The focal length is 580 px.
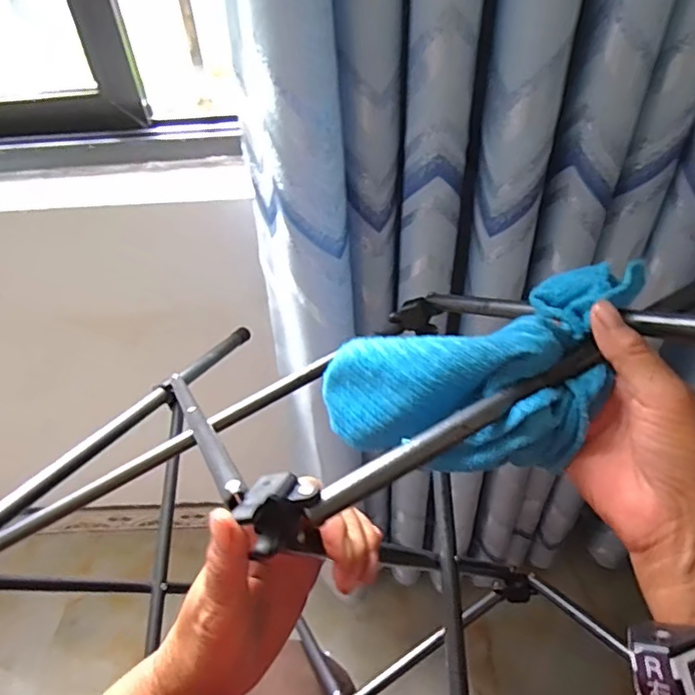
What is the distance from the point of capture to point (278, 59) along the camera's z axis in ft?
1.425

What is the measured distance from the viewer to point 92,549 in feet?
4.064

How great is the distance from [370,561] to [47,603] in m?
1.118

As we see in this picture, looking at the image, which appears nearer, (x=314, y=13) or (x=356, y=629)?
(x=314, y=13)

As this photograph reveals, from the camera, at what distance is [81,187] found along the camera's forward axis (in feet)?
2.832

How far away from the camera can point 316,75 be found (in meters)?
0.449

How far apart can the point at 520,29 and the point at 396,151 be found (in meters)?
0.142

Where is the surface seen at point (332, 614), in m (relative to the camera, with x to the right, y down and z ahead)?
(-0.027, 0.499, 1.077)

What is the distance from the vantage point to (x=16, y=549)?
1136 millimetres

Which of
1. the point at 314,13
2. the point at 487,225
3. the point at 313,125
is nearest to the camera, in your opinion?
the point at 314,13

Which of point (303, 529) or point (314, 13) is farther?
point (314, 13)

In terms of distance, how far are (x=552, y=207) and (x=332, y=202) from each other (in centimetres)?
22.0

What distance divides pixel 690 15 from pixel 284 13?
316mm

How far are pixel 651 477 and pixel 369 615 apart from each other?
94.5 cm

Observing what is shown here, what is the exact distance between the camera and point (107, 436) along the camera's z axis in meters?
0.569

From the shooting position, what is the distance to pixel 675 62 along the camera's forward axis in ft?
1.561

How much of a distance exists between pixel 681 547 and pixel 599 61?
383 mm

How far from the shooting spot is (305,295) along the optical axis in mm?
594

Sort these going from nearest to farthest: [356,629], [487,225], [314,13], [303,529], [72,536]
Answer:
[303,529] < [314,13] < [487,225] < [356,629] < [72,536]

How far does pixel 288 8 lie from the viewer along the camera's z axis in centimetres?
41.5

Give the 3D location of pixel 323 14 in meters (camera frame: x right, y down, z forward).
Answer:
(-0.017, -0.246, 0.425)

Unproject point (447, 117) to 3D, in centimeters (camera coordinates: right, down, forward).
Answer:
(8.4, -19.4, 48.7)

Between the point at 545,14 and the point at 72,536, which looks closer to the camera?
the point at 545,14
